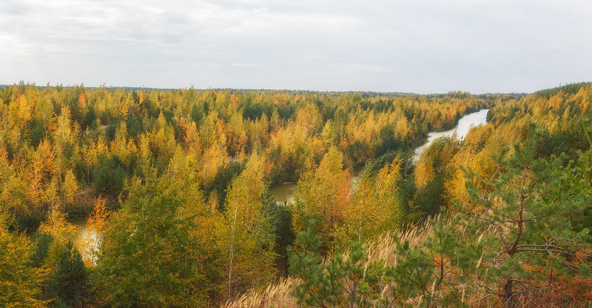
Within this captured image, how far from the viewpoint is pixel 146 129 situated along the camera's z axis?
50.0 meters

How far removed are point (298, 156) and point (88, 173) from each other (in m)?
27.0

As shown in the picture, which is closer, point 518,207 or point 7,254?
point 518,207

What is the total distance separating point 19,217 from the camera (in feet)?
105

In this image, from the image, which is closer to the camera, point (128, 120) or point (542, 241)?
point (542, 241)

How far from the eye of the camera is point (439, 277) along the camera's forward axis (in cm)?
480

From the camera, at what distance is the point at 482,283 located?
4.59 m

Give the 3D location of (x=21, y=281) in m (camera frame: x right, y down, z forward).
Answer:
(-11.56, 5.38, 14.07)

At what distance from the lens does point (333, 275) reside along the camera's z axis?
4910 millimetres

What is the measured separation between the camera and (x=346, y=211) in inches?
811

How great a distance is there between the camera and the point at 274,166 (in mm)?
46031

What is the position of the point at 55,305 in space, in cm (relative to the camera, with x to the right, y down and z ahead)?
(-997, 626, 1380)

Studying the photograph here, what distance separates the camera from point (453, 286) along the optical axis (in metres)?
4.35

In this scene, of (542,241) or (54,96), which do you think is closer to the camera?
(542,241)

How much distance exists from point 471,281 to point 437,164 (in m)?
31.3

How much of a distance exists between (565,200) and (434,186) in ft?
63.0

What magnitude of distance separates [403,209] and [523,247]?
1832cm

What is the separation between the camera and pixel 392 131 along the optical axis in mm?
61344

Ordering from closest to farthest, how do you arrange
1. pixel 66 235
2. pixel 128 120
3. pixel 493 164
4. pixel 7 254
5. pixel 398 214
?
pixel 7 254 → pixel 398 214 → pixel 493 164 → pixel 66 235 → pixel 128 120

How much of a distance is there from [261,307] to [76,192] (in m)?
38.0

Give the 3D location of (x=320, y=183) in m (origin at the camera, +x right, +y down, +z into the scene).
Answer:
(2.02, 2.42, 27.03)

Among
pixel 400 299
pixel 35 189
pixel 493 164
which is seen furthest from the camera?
pixel 35 189

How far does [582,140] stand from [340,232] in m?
17.9
